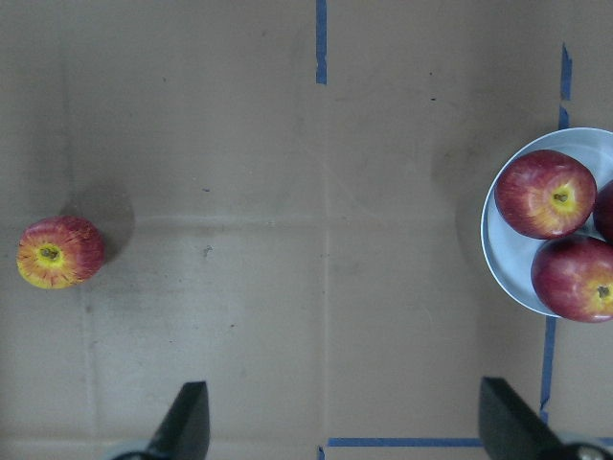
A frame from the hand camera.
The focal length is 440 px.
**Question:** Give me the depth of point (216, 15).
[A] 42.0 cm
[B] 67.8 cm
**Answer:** [A]

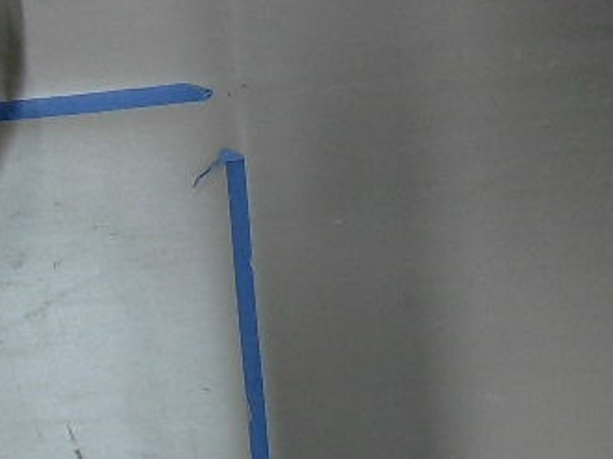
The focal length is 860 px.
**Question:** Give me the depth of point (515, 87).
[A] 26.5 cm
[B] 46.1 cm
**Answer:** [B]

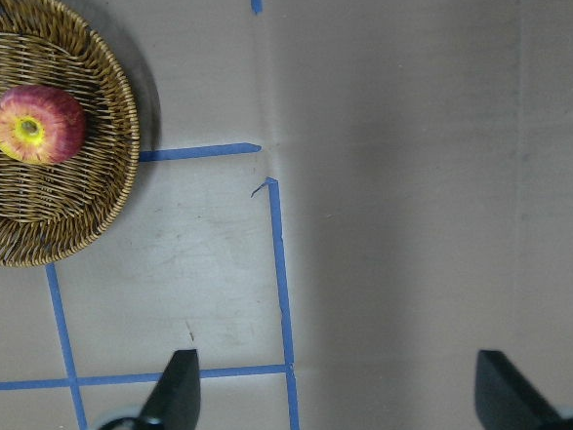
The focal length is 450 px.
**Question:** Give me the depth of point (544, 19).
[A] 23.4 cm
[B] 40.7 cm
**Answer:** [B]

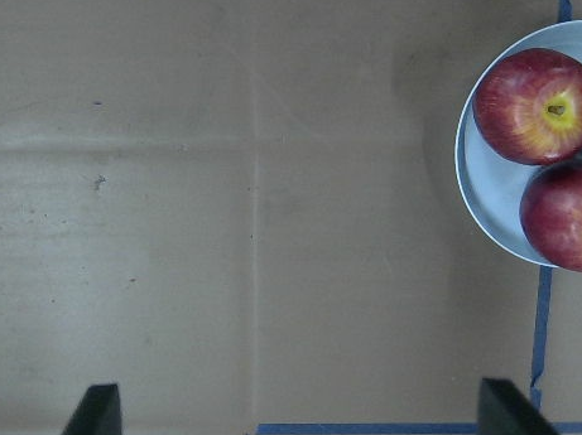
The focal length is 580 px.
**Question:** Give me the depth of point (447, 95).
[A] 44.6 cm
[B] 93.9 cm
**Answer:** [A]

